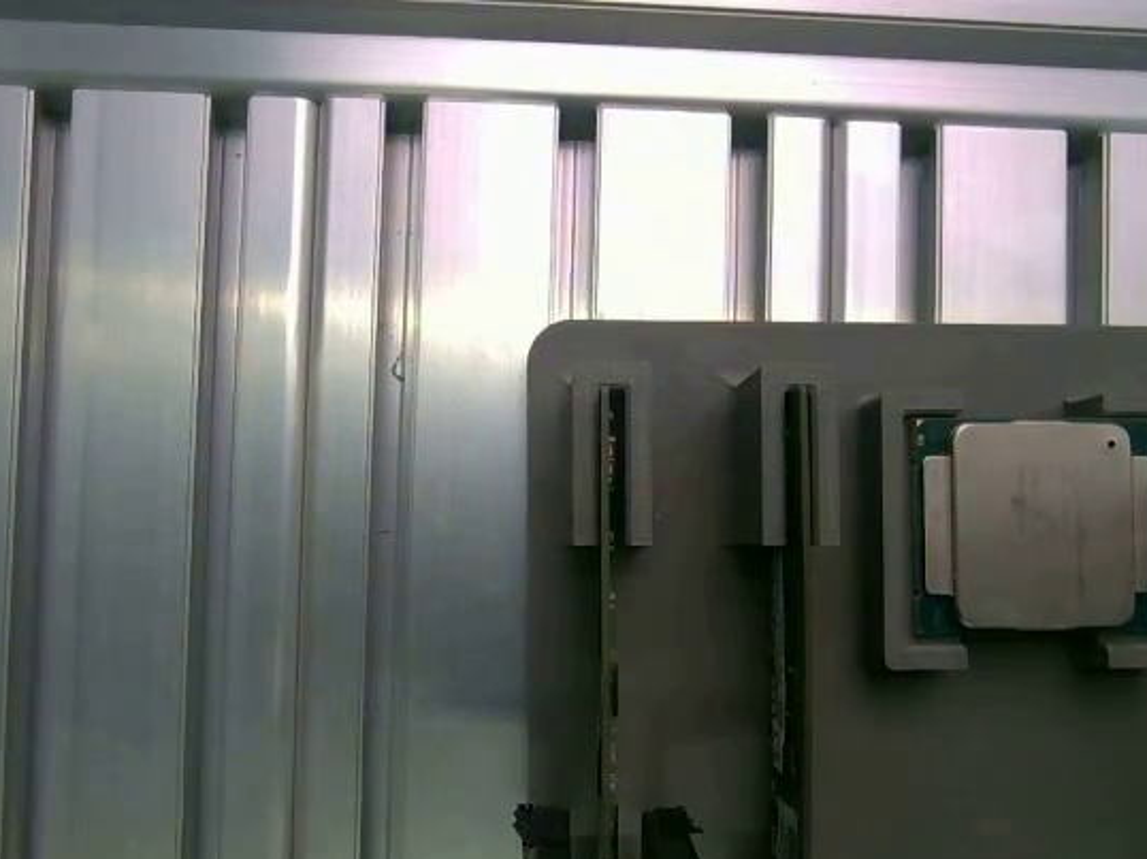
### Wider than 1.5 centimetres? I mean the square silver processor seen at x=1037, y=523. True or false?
True

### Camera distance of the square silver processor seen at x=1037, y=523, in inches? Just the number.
6.7

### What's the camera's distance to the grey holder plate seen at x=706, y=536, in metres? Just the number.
0.182

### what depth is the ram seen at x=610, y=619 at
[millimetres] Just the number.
162

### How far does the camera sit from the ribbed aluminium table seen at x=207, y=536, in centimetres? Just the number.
18.8

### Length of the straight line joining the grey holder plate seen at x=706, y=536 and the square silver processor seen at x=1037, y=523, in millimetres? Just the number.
67

